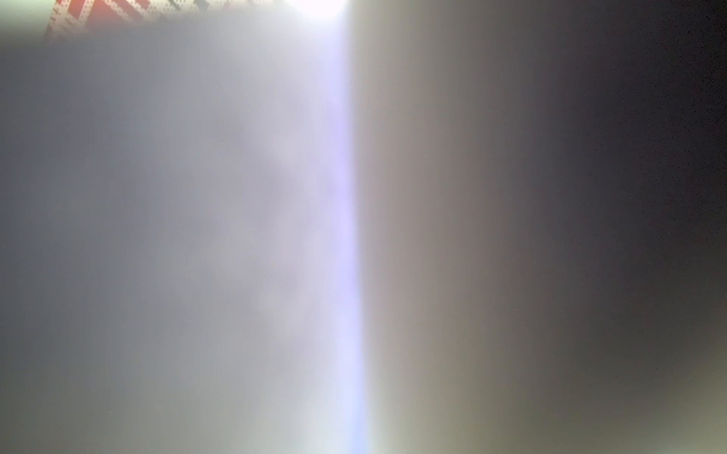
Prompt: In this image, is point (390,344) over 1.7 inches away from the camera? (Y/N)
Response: Y.

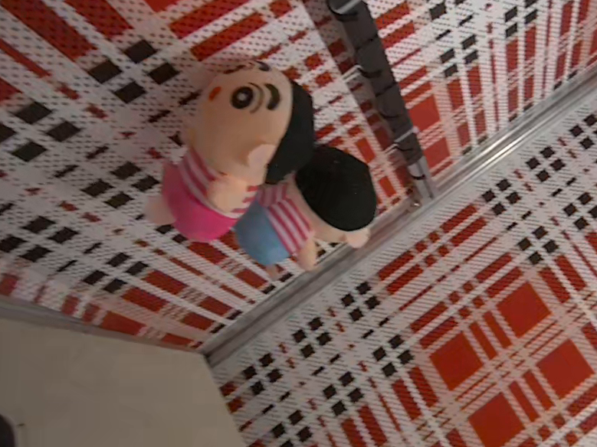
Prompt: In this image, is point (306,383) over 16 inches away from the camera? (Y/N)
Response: Y.

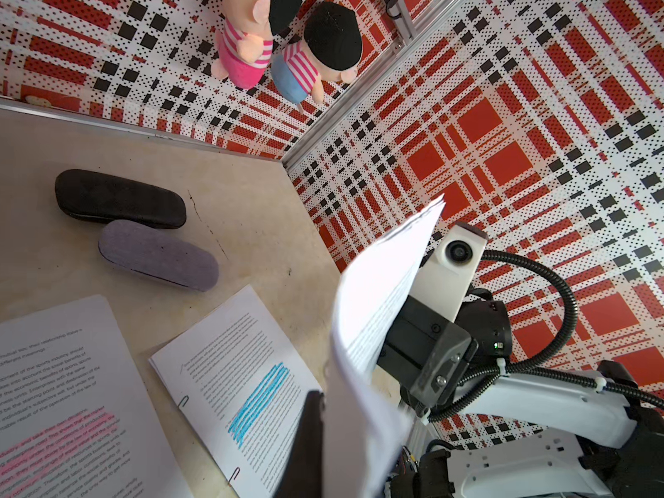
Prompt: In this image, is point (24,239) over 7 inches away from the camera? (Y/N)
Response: Y.

